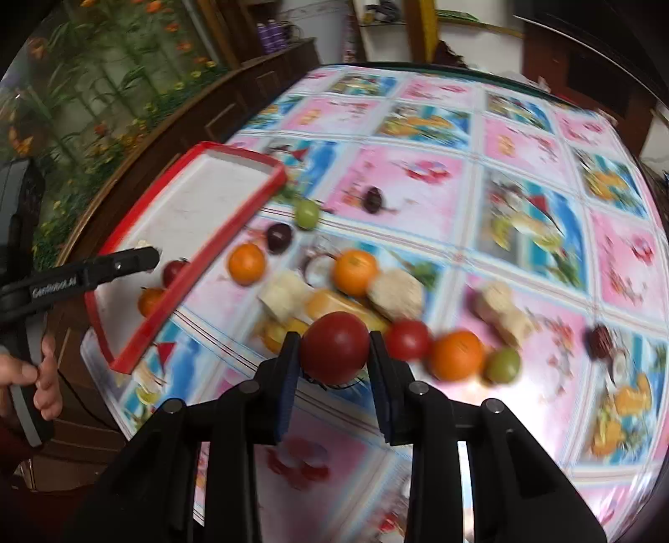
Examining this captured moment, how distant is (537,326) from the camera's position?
0.482 feet

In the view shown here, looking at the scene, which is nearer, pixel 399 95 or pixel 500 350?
pixel 500 350

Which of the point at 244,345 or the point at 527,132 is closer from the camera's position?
the point at 244,345

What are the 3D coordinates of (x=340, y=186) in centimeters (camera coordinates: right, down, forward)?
(0.9, -9.4, 26.0)

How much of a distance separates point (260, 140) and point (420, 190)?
0.26 meters

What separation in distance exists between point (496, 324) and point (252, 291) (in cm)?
19.7

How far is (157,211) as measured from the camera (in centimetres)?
31.8

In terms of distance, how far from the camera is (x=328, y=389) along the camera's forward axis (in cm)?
16.6

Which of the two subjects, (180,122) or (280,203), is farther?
(180,122)

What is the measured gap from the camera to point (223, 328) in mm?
208

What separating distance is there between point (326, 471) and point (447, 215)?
228 mm

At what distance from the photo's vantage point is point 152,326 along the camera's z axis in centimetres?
20.3

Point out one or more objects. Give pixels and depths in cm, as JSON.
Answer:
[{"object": "dark plum", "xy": [279, 237], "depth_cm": 21.8}, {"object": "small red tomato", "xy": [174, 270], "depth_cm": 21.7}, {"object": "tray", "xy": [188, 201], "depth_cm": 30.6}, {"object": "orange fruit", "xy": [151, 301], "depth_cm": 20.2}, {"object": "big red tomato", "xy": [335, 353], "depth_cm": 10.2}, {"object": "patterned tablecloth", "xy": [418, 176], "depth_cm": 24.3}]

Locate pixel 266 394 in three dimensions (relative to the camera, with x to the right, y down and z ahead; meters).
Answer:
(-0.021, 0.039, 0.076)

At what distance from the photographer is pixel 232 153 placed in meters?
0.31

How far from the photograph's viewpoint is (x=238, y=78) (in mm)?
962

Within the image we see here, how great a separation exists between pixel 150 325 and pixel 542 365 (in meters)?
0.34

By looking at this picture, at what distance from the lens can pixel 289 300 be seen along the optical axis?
0.606 ft
